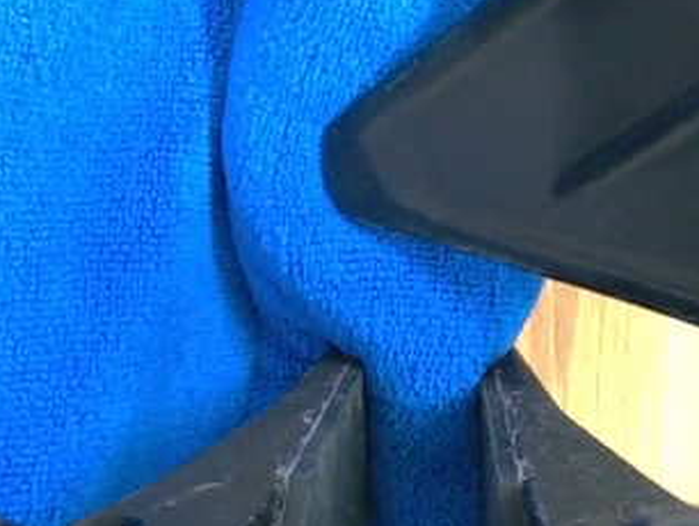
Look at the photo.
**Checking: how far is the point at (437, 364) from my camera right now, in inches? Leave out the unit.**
5.2

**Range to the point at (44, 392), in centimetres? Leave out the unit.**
12.3

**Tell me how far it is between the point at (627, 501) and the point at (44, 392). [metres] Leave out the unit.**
0.079

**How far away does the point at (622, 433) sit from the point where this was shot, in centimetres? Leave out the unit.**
24.0

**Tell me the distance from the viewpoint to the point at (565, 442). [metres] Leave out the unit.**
0.096

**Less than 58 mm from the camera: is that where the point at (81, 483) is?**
No

